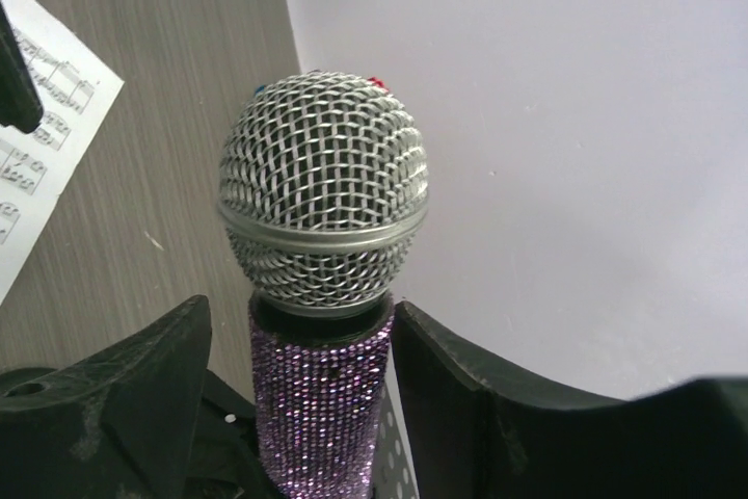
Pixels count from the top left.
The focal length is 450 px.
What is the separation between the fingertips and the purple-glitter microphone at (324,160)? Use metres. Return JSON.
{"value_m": 0.070}
